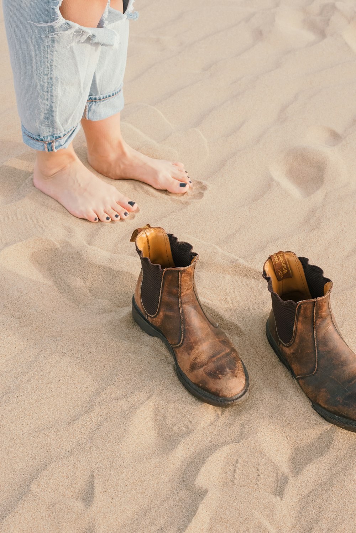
How far is the rolled denim cuff at 49,139 from me, looking through this camera?
=> 1.274 m.
How much distance separates the camera from the brown leather chelsea boot at 184,320?
=> 1.140 m.
Estimate the distance between the camera and the black rubber boot sole at 181,373.
=> 1.129 m.
